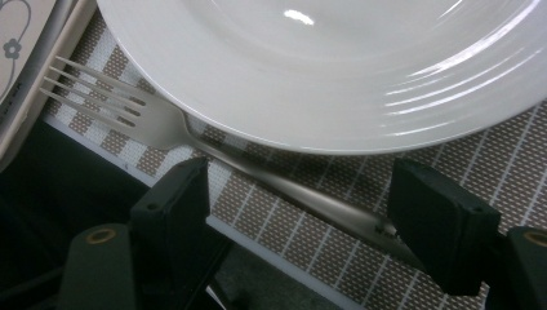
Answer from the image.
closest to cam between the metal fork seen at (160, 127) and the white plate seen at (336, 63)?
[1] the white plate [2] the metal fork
1
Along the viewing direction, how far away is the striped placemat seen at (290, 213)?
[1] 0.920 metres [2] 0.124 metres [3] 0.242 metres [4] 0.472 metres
2
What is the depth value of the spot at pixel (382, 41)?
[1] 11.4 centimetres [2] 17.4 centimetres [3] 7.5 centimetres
1
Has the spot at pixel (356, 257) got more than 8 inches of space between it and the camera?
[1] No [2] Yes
1
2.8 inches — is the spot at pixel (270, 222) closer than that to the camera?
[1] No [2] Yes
1
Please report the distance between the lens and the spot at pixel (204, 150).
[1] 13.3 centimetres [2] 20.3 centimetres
1
